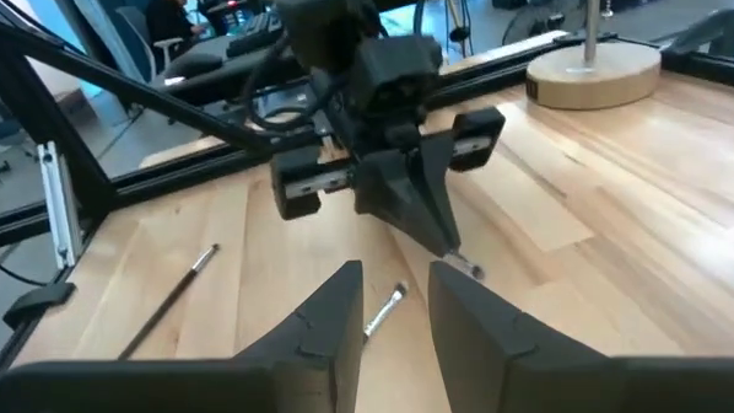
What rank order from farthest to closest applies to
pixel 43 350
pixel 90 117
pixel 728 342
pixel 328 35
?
pixel 90 117 > pixel 43 350 > pixel 328 35 > pixel 728 342

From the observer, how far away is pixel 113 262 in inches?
16.15

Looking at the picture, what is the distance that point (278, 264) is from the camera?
344 millimetres

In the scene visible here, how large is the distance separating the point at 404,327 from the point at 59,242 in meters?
0.400

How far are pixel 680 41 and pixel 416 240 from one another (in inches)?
17.29

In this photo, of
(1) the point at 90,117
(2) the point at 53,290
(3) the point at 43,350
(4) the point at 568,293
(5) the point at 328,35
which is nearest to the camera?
(4) the point at 568,293

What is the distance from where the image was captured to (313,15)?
271mm

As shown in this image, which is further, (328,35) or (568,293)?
(328,35)

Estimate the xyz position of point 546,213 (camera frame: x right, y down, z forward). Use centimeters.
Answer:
(14.4, 0.5, 32.0)

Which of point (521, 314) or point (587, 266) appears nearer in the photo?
point (521, 314)

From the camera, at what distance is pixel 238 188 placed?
48.4cm

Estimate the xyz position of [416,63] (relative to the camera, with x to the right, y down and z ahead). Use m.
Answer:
(0.032, -0.091, 0.255)

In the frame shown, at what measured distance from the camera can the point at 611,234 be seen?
286 mm

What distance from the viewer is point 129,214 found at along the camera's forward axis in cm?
49.6

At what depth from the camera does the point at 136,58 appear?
3.820 metres

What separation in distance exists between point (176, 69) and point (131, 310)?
616 millimetres

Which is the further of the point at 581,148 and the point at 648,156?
the point at 581,148

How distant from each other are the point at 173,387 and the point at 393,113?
0.887 ft

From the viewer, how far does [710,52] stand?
0.473m

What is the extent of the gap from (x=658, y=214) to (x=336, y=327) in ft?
1.025

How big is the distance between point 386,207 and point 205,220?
246 millimetres

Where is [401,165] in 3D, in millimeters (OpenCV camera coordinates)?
(24, -28, 275)

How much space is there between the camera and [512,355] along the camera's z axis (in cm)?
6.1
